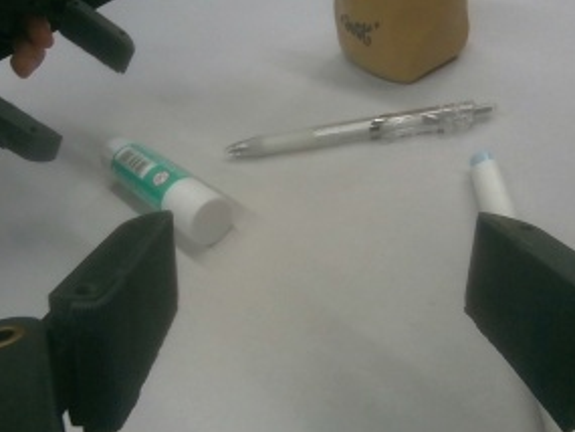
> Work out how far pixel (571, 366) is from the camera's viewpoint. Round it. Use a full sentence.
Judging by eye, pixel (571, 366) is 7 centimeters from the camera.
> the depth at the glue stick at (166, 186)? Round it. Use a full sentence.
From the lens, the glue stick at (166, 186) is about 22 centimeters away.
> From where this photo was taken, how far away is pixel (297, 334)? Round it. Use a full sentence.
The camera depth at pixel (297, 334) is 18 centimeters.
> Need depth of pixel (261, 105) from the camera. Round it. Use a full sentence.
Pixel (261, 105) sits 29 centimeters from the camera.
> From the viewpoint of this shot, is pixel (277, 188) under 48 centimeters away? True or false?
true
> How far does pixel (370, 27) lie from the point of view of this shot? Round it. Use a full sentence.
The photo places pixel (370, 27) at a depth of 26 centimeters.
